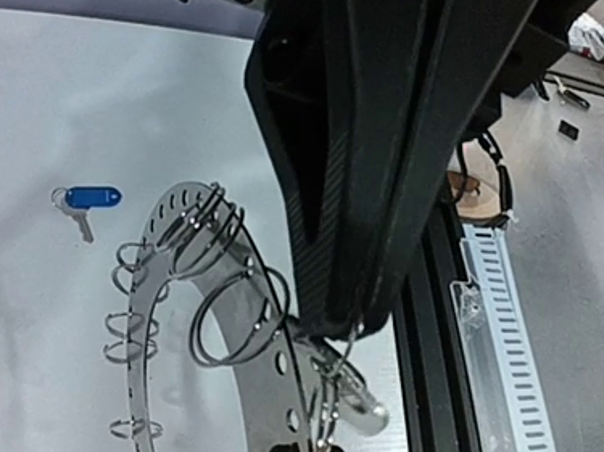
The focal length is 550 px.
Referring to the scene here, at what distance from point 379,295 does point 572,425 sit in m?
0.416

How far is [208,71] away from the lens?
0.608 meters

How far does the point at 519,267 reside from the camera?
514mm

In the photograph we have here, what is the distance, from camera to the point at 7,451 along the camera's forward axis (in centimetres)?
30.7

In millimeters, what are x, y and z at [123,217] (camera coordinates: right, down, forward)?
(-151, -5, 452)

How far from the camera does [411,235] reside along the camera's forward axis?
3.50 inches

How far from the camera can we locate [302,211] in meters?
0.105

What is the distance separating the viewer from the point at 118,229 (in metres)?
0.443

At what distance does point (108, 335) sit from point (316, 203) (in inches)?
12.64

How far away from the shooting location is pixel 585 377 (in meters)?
0.443

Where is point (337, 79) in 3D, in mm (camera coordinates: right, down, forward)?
(6, -25, 92)

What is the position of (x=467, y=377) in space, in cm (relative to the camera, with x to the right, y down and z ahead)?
(13.3, 12.3, 42.4)

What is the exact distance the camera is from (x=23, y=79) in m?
0.534

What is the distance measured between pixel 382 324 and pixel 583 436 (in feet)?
1.368

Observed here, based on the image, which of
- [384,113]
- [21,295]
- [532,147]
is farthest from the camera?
[532,147]

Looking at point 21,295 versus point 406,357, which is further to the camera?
point 406,357

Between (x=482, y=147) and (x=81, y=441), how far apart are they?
1.633 ft

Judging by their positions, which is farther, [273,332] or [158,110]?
[158,110]

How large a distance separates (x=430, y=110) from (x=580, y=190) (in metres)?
0.617

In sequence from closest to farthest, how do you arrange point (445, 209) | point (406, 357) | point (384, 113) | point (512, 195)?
point (384, 113)
point (406, 357)
point (445, 209)
point (512, 195)

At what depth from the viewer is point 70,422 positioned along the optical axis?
33.3 centimetres

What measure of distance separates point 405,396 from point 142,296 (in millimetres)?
289

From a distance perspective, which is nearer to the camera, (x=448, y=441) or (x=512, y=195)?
(x=448, y=441)
